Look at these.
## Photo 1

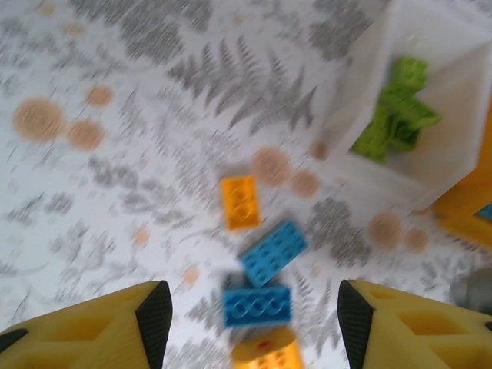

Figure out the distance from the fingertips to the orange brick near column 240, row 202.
0.182 m

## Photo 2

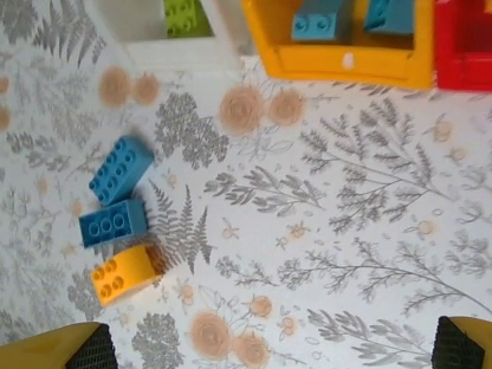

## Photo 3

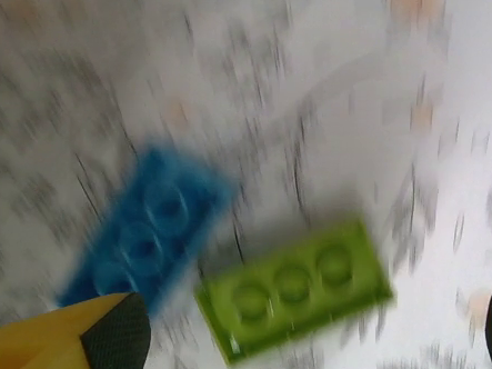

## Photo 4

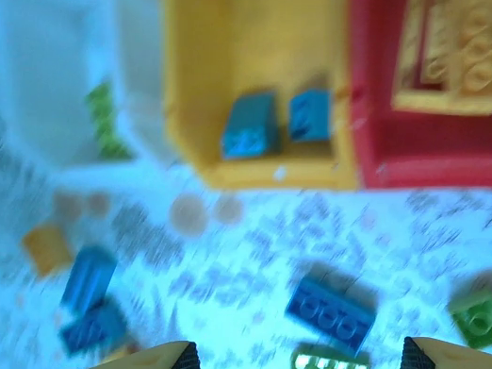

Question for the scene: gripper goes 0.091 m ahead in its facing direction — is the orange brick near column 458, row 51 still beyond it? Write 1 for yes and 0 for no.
1

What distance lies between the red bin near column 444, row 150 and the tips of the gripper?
0.184 m

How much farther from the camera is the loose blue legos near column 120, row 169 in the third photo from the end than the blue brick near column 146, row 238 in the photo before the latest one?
0.281 m

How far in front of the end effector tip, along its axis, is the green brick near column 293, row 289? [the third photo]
0.045 m

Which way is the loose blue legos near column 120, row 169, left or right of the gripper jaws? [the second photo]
left

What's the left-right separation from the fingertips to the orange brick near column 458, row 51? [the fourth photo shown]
right 0.095 m

